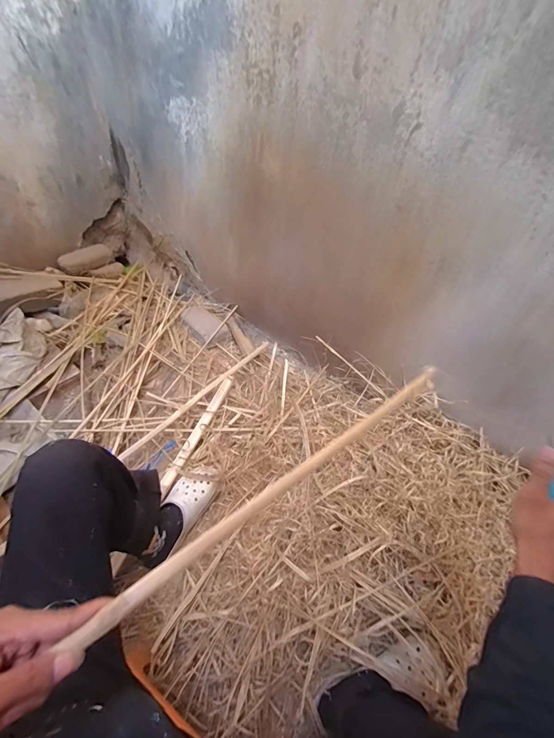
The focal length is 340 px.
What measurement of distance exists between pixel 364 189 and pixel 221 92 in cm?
46.6

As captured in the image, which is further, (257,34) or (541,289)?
(257,34)

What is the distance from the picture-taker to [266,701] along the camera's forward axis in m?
0.624

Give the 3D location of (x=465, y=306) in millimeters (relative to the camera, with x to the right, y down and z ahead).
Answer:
(420, -139, 759)

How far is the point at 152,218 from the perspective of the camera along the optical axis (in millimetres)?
1438

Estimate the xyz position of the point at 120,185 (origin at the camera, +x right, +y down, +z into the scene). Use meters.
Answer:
(-0.657, -0.774, 1.437)

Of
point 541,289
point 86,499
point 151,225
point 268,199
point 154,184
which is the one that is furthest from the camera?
point 151,225

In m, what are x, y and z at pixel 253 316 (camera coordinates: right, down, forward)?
(-0.091, -0.206, 1.337)

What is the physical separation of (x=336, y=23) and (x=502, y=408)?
872 millimetres

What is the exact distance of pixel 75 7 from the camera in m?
1.040

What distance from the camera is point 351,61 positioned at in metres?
0.644

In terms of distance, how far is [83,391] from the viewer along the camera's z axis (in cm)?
106.3

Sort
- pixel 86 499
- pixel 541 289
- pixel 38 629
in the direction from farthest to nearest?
pixel 541 289
pixel 86 499
pixel 38 629

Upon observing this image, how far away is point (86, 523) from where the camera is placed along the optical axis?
0.465m

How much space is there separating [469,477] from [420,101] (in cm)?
80.7

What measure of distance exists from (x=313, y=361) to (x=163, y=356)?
21.28 inches

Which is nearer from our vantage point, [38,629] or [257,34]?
[38,629]

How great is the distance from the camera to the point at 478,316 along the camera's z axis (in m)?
0.751

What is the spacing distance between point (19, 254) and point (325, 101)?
1.250 m

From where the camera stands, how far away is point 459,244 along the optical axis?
2.279ft

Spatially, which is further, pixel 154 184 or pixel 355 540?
pixel 154 184

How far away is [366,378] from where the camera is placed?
1.058m

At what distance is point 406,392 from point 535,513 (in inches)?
7.49
